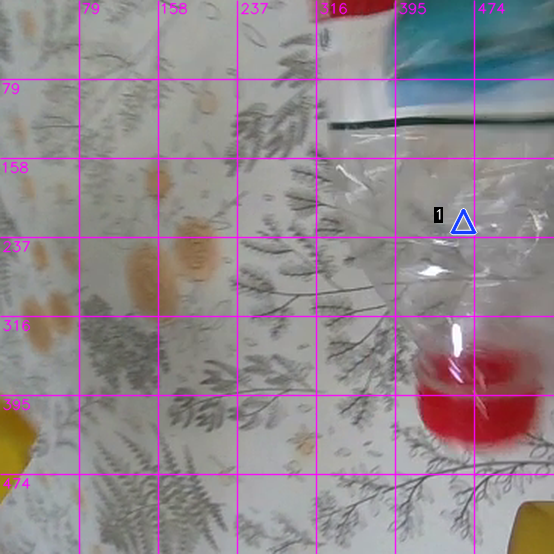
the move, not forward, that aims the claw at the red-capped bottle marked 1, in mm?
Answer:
Right by 76 mm, up by 21 mm.
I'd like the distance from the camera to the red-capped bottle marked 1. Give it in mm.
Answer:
177 mm.
